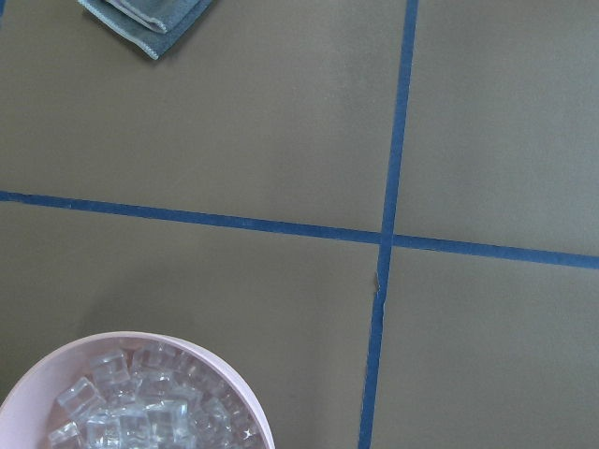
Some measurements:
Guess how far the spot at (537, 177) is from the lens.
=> 35.8 cm.
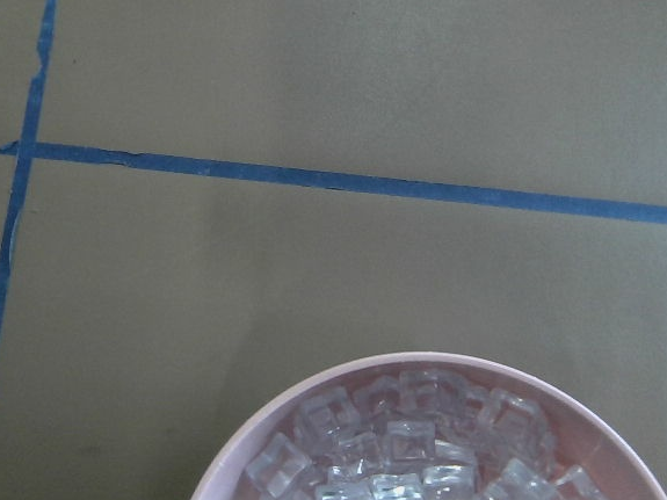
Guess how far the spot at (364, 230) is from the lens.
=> 31.5 cm.
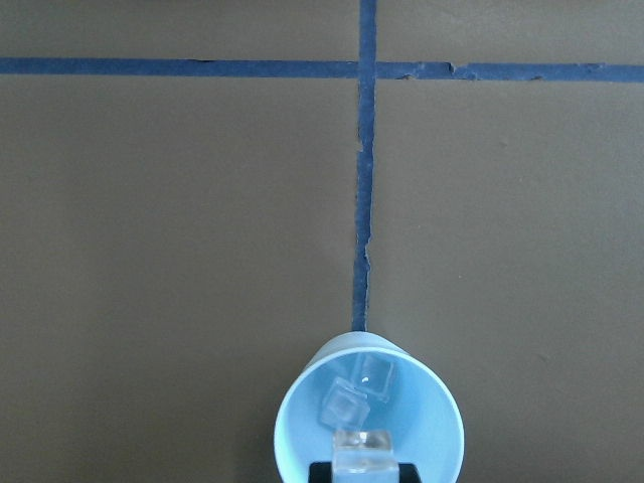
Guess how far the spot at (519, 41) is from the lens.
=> 26.5 cm.
